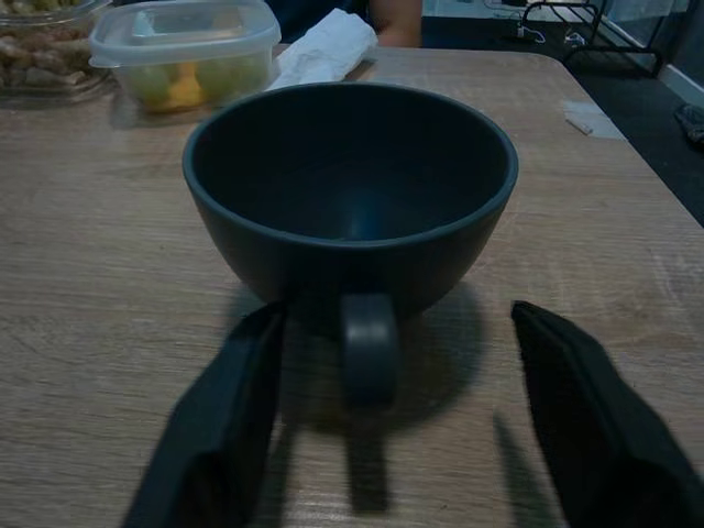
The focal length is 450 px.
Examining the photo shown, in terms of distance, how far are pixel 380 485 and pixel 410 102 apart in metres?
0.129

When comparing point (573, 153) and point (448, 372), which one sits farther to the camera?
point (573, 153)

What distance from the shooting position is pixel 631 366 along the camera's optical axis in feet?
0.522

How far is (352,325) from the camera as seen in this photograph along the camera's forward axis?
3.51 inches

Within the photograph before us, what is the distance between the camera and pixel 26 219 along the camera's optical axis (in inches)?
8.55

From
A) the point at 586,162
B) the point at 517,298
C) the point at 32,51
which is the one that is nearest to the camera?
the point at 517,298

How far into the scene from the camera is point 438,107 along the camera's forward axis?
0.155 m

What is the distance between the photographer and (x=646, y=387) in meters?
0.153

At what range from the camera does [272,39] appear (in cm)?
29.6

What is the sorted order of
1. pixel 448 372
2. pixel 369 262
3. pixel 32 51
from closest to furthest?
pixel 369 262 < pixel 448 372 < pixel 32 51

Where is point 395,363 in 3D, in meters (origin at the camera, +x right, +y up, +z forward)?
(0.008, -0.021, 0.088)

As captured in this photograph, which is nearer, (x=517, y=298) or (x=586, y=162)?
(x=517, y=298)

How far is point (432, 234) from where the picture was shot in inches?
3.82

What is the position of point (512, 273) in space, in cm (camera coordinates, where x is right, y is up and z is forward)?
(7.0, -0.6, 19.4)

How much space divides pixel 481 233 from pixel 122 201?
19.6 centimetres

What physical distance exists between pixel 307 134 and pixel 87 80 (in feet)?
0.845

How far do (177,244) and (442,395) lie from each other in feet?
0.445

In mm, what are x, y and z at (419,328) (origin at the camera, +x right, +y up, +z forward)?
(25, -26, 170)

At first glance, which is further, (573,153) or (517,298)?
(573,153)

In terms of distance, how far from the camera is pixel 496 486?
0.128 meters

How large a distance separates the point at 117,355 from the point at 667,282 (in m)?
0.227

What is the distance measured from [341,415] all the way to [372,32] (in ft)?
1.143

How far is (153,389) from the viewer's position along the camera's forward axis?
0.489 feet
